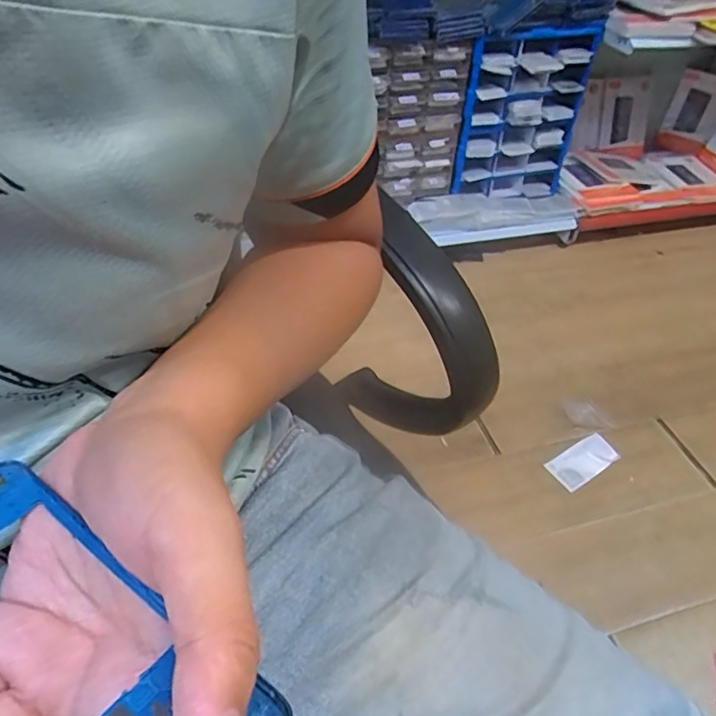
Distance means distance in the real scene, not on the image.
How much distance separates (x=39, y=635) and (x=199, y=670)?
0.088m

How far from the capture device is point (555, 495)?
1128mm

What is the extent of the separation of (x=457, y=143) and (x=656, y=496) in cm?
101.8

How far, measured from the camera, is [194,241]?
0.245 meters

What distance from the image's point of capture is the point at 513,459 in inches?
47.07

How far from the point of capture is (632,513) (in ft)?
3.663

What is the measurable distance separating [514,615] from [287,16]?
0.362 meters

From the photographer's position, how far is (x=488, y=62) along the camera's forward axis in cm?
145.0

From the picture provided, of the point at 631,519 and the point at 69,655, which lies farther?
the point at 631,519

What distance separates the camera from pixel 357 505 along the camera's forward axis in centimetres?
39.8

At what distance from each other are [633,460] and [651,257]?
2.770 ft

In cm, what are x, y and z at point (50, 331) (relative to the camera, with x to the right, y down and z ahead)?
(-12.3, -1.1, 22.7)

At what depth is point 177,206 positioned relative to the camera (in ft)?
0.742

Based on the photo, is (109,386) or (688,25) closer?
(109,386)

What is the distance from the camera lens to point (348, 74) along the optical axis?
28.8 centimetres

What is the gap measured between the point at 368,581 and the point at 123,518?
226 mm

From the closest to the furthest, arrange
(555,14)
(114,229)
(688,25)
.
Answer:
(114,229) < (555,14) < (688,25)

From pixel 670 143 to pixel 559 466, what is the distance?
5.068ft

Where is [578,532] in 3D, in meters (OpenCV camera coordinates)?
(0.415, 0.328, 1.070)

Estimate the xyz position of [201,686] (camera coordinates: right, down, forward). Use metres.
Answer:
(-0.037, 0.077, 0.133)

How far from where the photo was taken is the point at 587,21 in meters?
1.470

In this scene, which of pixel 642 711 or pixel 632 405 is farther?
pixel 632 405

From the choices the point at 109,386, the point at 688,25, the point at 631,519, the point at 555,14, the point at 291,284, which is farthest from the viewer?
the point at 688,25
